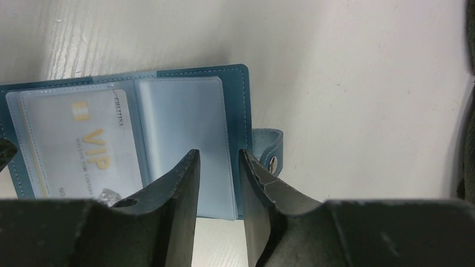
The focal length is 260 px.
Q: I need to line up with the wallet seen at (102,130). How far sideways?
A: Roughly 7.2 centimeters to the left.
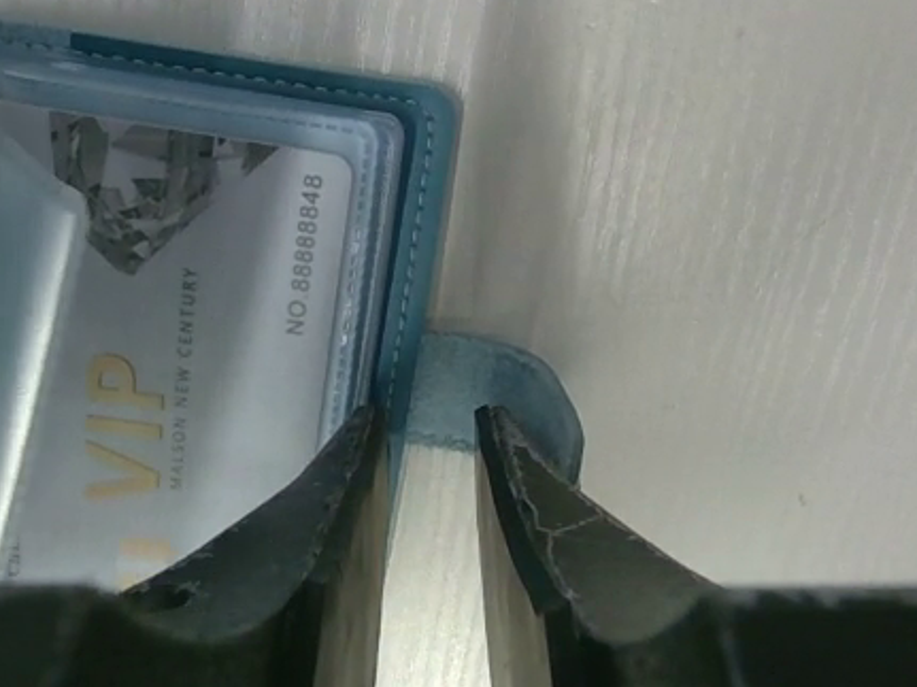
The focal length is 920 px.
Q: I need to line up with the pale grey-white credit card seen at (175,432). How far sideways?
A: Roughly 4.0 centimeters to the left.
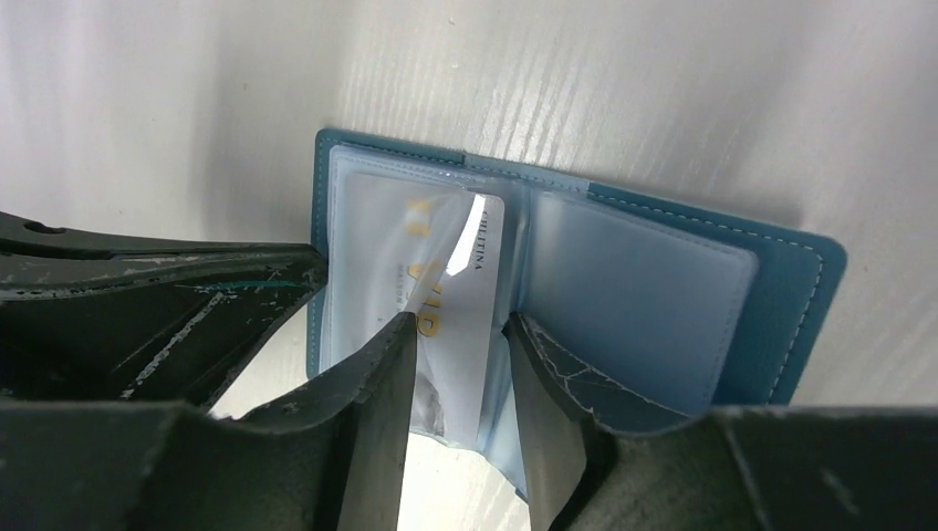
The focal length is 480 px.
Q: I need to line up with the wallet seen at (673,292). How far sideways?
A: Roughly 5.8 centimeters to the right.
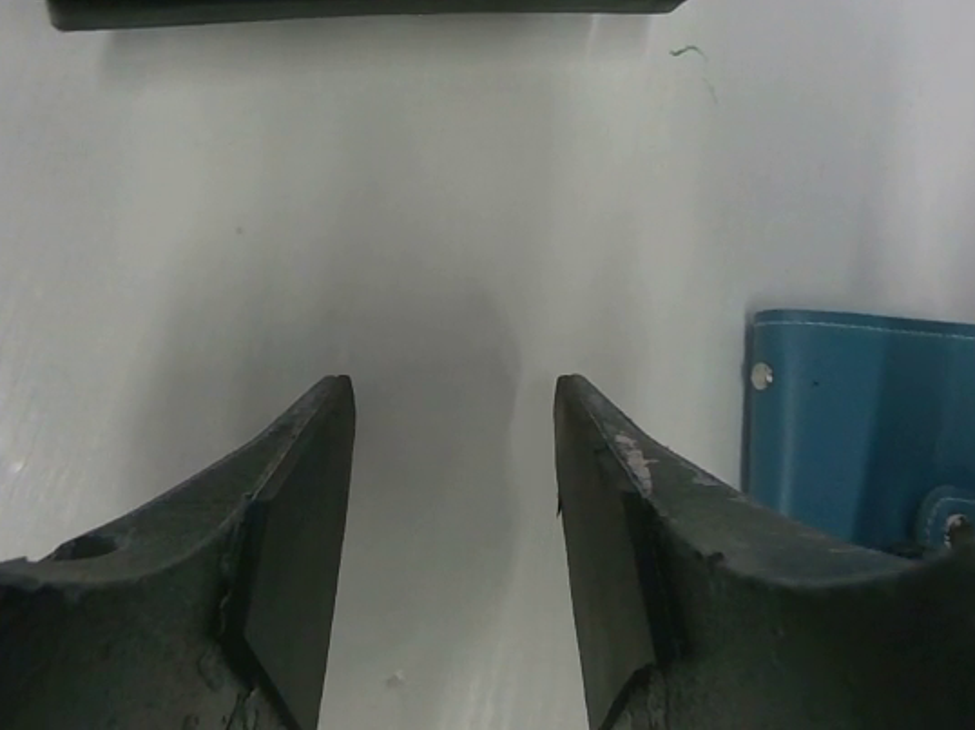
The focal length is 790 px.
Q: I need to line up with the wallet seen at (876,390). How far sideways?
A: Roughly 10.1 centimeters to the right.
